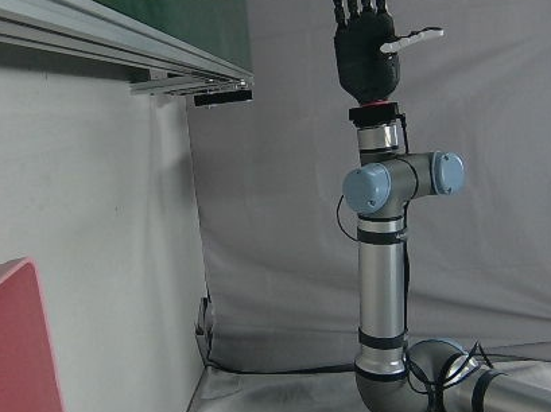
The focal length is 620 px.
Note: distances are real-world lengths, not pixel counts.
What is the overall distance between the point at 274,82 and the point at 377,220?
0.561 meters

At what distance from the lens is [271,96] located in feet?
4.808

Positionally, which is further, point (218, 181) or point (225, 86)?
point (218, 181)

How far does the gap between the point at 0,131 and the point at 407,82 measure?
1049mm

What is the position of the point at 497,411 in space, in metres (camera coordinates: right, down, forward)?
(0.368, 0.341, 1.071)

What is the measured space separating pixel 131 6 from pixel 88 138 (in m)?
0.465

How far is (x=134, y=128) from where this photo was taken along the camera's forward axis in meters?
1.055

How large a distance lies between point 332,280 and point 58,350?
94.1 cm

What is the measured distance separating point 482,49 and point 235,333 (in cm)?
89.8

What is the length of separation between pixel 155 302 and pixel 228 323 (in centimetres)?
50.2

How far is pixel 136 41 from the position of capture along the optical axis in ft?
1.328

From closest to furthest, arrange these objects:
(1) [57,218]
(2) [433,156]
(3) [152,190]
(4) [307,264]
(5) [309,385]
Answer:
(1) [57,218] → (2) [433,156] → (3) [152,190] → (5) [309,385] → (4) [307,264]

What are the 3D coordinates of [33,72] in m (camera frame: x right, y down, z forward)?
(-0.273, -0.151, 0.680)

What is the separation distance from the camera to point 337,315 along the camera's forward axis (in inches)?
61.81

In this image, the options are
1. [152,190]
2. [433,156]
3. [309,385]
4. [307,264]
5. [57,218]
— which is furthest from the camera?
[307,264]

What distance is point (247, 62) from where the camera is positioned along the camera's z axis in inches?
44.78

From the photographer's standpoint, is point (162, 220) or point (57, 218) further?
point (162, 220)

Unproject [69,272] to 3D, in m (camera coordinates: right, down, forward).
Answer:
(-0.250, 0.081, 0.742)

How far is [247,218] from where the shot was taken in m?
1.535

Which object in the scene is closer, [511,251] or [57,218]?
[57,218]

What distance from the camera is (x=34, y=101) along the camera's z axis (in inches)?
26.69

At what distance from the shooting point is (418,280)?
1.533 meters

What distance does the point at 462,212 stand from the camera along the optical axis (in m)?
1.500
